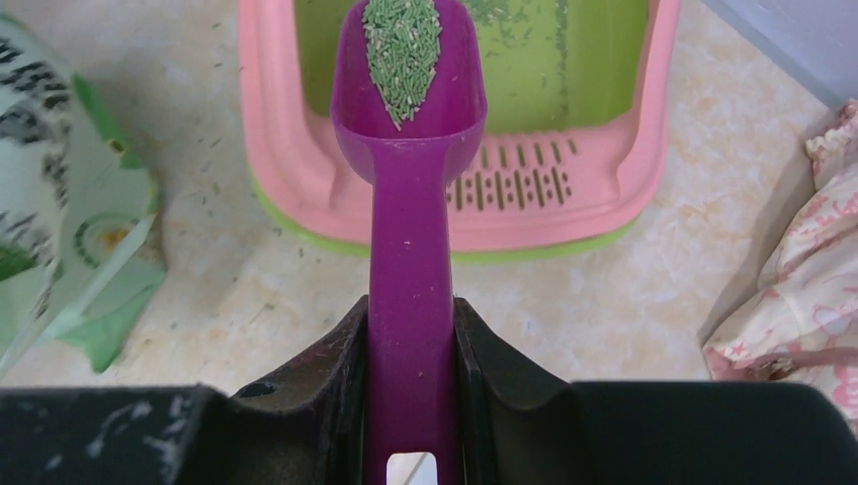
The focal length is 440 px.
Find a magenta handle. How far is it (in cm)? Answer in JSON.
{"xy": [412, 411], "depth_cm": 10.2}
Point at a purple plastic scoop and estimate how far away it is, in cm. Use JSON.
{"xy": [409, 161], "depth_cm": 13.7}
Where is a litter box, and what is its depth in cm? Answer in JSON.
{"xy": [552, 192], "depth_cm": 27.6}
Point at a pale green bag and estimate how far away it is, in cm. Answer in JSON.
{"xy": [81, 260], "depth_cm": 24.7}
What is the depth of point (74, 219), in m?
0.24
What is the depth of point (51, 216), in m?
0.19
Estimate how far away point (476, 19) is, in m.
0.37
